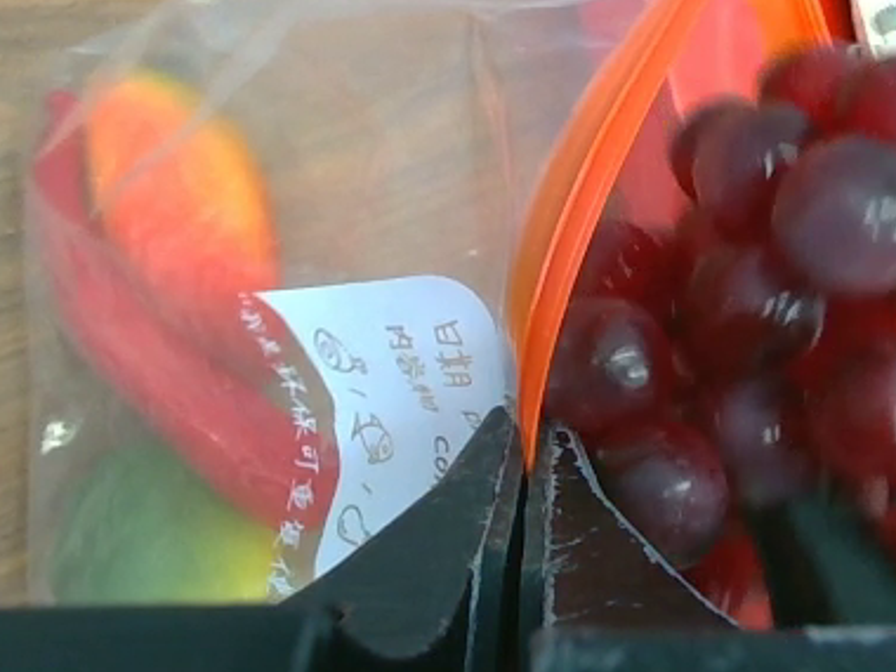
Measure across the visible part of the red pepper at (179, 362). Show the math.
True span ≈ 14.9 cm
Edges: (33, 169), (297, 519)
Apparent span = √((297 − 33)² + (519 − 169)²) = 438 px
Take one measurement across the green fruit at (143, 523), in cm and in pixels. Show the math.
True span ≈ 6.4 cm
Edges: (64, 523), (253, 523)
Apparent span = 253 − 64 = 189 px
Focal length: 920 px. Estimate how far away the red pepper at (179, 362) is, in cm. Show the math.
Depth = focal length × true span / apparent span = 920 × 14.9 / 438 = 31.3 cm
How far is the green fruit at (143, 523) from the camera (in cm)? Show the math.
Depth = focal length × true span / apparent span = 920 × 6.4 / 189 = 31.2 cm
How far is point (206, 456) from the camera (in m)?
0.309
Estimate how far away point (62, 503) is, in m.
0.307
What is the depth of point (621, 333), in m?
0.137
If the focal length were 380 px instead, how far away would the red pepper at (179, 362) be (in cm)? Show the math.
Depth = focal length × true span / apparent span = 380 × 14.9 / 438 = 12.9 cm
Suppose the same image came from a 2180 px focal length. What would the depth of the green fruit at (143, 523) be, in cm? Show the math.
Depth = focal length × true span / apparent span = 2180 × 6.4 / 189 = 73.8 cm
